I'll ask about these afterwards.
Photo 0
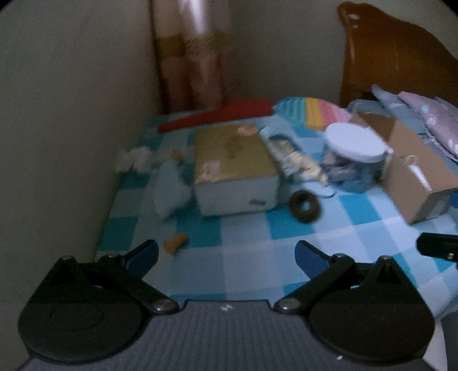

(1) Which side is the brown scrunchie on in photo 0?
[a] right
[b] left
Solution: a
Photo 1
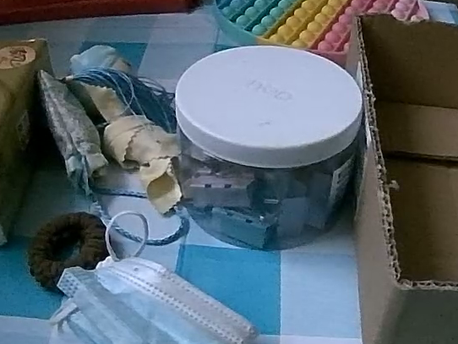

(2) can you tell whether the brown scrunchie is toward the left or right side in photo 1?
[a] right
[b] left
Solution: b
